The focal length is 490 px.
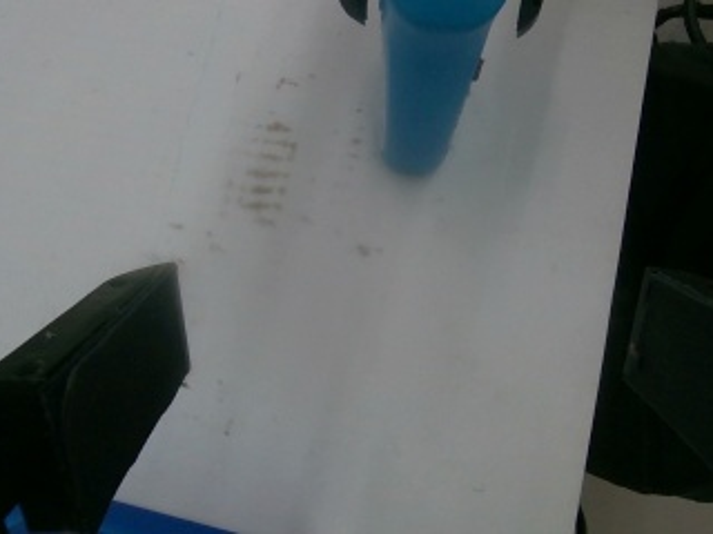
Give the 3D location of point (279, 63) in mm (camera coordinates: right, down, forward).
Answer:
(-54, -142, 337)

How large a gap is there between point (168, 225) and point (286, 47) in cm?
14.9

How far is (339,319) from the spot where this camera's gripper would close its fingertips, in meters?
0.200

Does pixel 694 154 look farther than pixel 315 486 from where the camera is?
Yes

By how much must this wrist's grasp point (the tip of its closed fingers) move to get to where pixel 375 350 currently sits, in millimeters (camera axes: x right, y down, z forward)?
(2, 45, 194)

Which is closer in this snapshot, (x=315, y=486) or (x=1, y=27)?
(x=315, y=486)

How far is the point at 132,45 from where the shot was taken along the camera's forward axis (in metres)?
0.342

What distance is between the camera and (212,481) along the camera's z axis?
300 millimetres

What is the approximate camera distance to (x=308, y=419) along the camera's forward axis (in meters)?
0.303

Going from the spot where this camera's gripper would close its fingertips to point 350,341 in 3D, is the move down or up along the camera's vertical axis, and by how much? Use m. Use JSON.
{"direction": "down", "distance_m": 0.040}

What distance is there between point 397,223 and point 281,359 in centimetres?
11.5

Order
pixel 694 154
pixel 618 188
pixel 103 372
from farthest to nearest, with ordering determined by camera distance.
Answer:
pixel 694 154 > pixel 618 188 > pixel 103 372

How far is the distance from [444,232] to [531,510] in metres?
0.179

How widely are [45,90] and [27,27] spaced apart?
0.051m

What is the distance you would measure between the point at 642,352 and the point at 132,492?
31.3cm

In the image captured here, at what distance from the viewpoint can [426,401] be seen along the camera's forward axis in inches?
11.90

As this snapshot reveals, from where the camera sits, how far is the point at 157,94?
0.337 meters

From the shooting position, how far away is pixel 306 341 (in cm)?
31.0

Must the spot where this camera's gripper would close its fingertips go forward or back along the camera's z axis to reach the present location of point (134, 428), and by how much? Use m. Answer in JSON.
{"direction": "back", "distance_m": 0.036}

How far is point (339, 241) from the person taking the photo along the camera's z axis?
31.8 cm

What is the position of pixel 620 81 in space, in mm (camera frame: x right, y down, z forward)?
(180, -127, 327)

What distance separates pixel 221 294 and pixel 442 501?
0.189m

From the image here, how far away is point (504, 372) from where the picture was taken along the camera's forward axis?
0.303m

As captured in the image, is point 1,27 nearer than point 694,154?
Yes

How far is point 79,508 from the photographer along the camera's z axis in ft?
0.210

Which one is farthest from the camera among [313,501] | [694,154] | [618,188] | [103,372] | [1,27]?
[694,154]

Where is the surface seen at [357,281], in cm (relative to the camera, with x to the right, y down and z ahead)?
(0.1, 0.9, 31.4)
